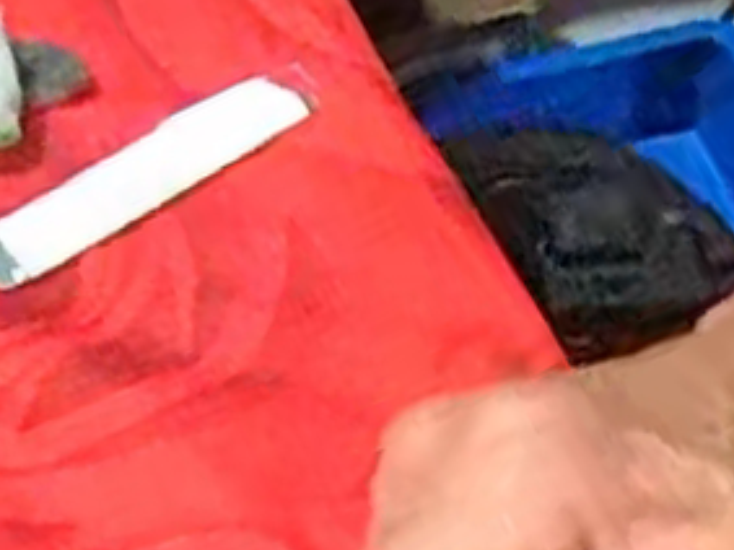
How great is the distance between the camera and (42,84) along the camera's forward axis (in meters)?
0.43

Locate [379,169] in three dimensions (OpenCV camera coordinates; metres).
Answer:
(0.003, -0.028, 0.429)

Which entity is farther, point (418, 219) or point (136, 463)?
point (418, 219)

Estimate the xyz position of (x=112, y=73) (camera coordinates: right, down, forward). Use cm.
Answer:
(-6.9, -5.4, 43.7)

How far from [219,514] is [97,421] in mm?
38

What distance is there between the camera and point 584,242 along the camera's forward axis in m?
0.79

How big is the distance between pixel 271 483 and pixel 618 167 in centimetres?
46.8

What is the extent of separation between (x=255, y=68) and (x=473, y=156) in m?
0.34

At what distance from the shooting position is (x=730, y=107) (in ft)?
2.70

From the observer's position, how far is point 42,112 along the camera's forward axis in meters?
0.43

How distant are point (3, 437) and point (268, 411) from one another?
0.206ft

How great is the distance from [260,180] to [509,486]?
20.7cm

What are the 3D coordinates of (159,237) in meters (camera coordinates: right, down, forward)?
(-0.053, -0.010, 0.413)

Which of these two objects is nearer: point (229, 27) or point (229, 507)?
point (229, 507)

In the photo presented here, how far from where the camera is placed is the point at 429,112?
0.77 m

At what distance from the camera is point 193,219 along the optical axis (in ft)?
1.37

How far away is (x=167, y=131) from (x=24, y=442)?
0.325 ft

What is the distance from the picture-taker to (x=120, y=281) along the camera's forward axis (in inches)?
15.84

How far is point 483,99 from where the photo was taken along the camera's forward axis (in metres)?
0.78

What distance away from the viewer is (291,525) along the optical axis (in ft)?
1.19
